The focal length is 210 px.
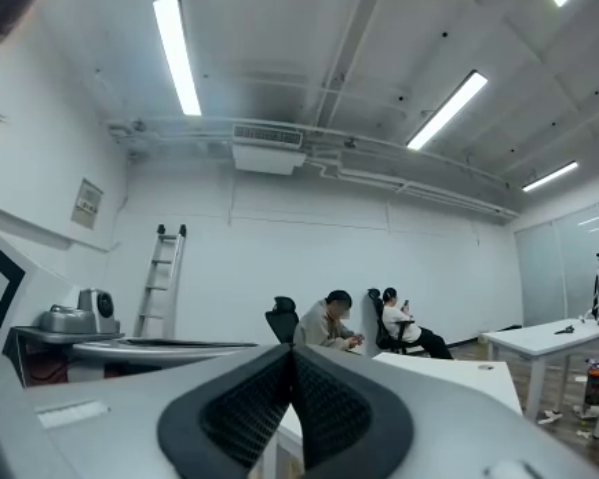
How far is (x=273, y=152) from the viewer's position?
97.94 inches

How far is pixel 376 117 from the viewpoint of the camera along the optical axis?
2750 millimetres

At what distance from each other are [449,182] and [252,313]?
4.18 metres

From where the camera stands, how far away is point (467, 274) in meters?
3.32

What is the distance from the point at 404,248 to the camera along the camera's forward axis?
10.478 ft

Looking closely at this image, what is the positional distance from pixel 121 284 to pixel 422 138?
4.16m

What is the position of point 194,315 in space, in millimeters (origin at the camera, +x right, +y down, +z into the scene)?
(-1336, 978, 2396)

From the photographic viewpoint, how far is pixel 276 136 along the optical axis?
2331 mm

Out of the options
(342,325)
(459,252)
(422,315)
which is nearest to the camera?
(342,325)

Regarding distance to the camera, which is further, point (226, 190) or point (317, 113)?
point (226, 190)

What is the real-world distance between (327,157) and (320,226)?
97.7cm

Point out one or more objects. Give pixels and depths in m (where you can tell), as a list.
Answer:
- small notice (87,204)
- white wall (271,241): 2.830 m

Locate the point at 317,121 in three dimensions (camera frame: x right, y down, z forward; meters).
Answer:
(0.243, -1.563, 2.555)

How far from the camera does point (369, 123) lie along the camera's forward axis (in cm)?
285.8

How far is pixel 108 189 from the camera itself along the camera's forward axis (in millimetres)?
2174

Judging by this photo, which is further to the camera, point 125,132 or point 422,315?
point 422,315

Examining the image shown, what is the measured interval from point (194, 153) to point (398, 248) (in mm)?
3519

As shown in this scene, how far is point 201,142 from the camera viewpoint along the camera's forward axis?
2.62m
